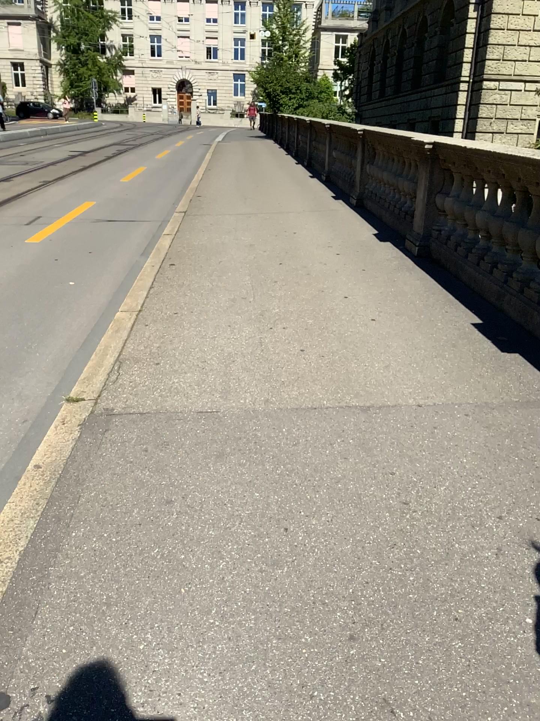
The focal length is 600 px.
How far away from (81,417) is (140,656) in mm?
1440

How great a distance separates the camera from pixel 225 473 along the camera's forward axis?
2.39 metres

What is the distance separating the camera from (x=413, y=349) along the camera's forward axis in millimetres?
3576

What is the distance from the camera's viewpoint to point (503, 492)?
2270 millimetres

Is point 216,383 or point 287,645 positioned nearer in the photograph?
point 287,645

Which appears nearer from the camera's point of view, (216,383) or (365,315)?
(216,383)

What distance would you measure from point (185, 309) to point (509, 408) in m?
2.20

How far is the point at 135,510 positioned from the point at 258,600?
63cm

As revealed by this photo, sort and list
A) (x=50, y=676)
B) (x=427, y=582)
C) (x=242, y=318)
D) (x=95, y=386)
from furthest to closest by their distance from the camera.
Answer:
(x=242, y=318) > (x=95, y=386) > (x=427, y=582) > (x=50, y=676)

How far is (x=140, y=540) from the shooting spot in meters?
2.02

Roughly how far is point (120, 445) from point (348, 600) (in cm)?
124

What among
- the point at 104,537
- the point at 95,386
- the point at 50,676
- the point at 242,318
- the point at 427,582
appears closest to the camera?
the point at 50,676

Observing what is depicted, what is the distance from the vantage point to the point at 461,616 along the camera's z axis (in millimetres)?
1716

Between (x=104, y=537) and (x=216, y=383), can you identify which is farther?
(x=216, y=383)

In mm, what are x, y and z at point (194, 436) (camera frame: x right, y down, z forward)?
(-340, 345, 2650)

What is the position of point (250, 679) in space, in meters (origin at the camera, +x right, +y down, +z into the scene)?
(-0.05, 0.82, 1.53)

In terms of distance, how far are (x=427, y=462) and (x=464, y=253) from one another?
2.89m

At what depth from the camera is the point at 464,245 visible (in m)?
4.93

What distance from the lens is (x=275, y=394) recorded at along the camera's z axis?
120 inches

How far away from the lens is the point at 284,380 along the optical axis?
3191 mm

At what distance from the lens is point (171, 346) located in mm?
3598

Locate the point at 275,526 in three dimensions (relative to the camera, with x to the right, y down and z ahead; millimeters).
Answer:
(16, 586, 2092)

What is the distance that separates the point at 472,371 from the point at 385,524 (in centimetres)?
146
